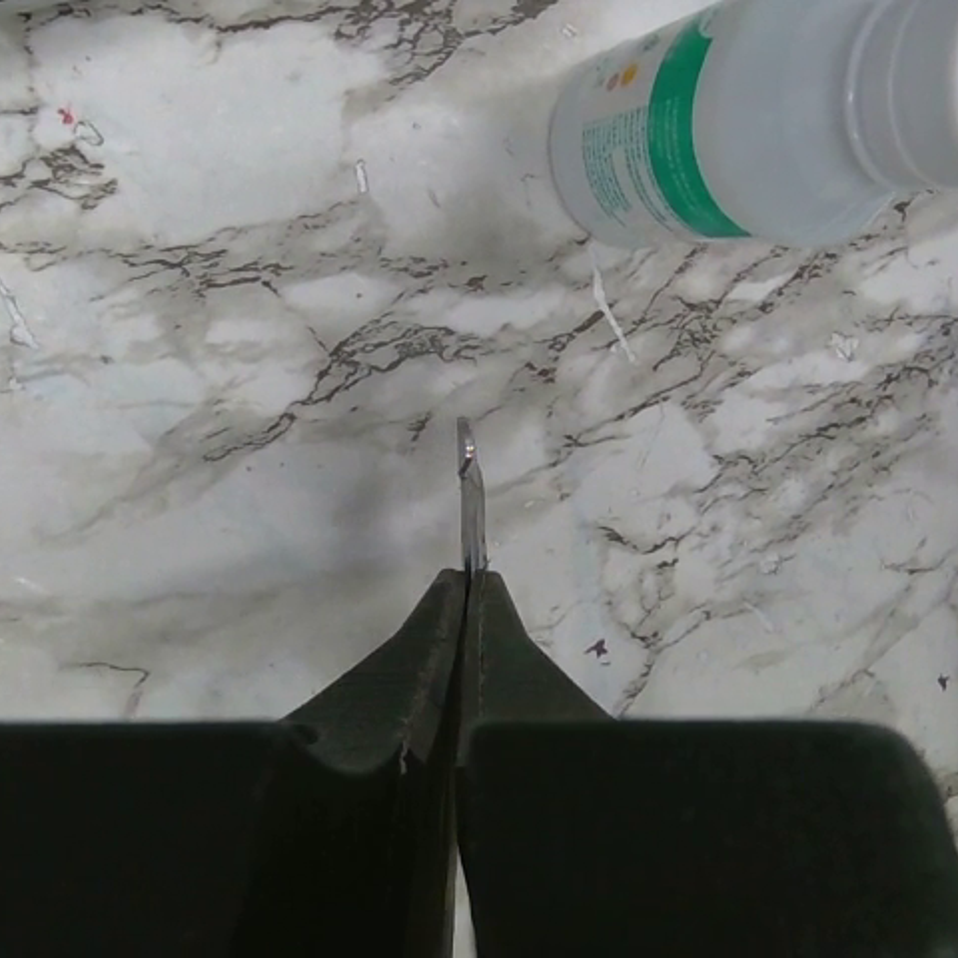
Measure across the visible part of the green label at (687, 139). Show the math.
Actual size ≈ 3.4 cm
Edge pixels: (670, 47), (705, 236)
Apparent size = √((705 − 670)² + (236 − 47)²) = 192 px
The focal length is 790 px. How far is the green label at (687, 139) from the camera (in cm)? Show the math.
Distance = focal length × actual size ÷ apparent size = 790 × 3.4 ÷ 192 = 14.0 cm
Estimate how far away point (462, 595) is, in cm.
13.0
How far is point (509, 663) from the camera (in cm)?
9.7
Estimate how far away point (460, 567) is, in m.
0.200
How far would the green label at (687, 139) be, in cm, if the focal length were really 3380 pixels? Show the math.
Distance = focal length × actual size ÷ apparent size = 3380 × 3.4 ÷ 192 = 59.9 cm
